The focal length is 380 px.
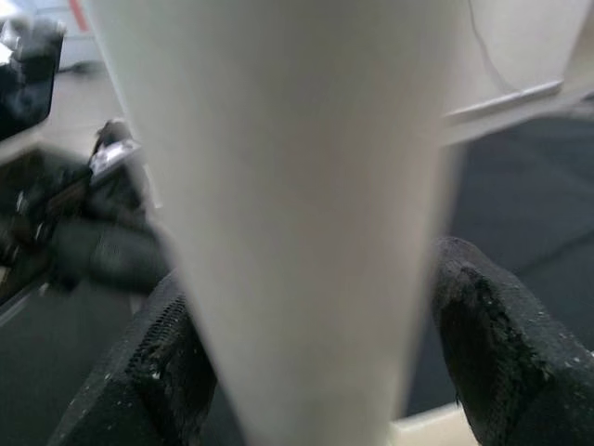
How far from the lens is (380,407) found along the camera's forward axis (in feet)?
0.25

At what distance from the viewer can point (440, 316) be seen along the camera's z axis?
0.08 meters

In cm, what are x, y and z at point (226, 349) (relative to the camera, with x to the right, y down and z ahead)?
(-1.2, 2.2, 6.7)

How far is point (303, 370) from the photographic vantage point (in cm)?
6.4

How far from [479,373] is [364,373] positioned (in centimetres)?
2.0

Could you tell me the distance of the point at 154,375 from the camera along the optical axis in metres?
0.06

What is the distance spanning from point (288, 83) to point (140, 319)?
49 millimetres

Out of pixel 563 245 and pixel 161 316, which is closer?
pixel 161 316

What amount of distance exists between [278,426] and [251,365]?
0.059 feet

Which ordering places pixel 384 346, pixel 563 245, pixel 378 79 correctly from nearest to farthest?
1. pixel 378 79
2. pixel 384 346
3. pixel 563 245

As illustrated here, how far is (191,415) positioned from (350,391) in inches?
1.12

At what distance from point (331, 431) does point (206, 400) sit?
0.082ft

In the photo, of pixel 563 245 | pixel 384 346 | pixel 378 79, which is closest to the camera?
pixel 378 79

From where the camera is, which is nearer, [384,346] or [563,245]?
[384,346]

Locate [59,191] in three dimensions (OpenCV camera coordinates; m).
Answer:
(-0.085, -0.011, 0.139)

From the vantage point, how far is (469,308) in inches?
2.77

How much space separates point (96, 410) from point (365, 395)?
0.147ft

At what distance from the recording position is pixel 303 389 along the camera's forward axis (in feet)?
0.22

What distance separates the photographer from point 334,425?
74mm

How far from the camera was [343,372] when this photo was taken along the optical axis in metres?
0.07

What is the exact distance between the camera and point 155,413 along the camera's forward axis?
61 mm

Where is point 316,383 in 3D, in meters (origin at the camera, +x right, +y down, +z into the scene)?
(0.004, 0.028, 0.066)
